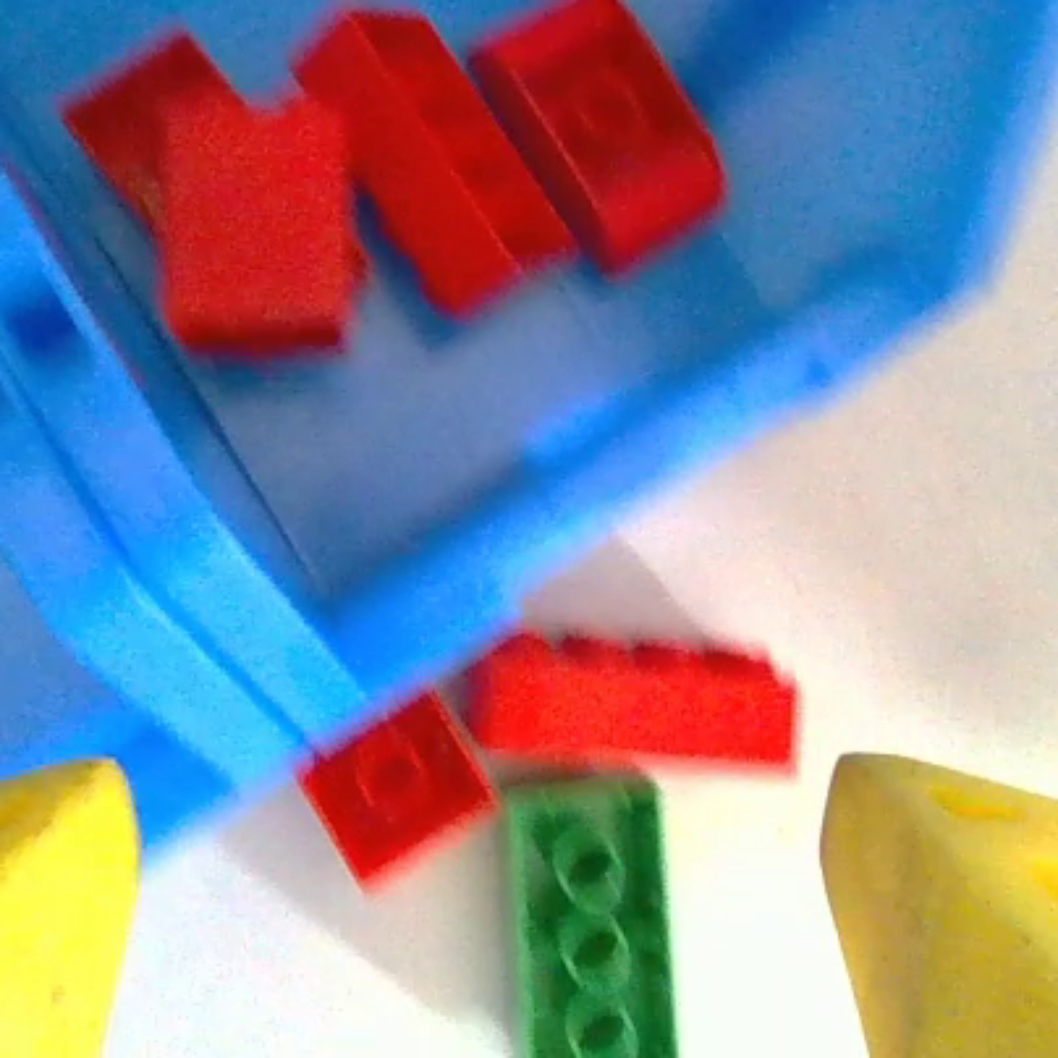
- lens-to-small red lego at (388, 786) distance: 20.2 centimetres
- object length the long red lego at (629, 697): 6.7 centimetres
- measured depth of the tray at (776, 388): 18.8 centimetres
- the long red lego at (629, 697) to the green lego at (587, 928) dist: 4.7 centimetres
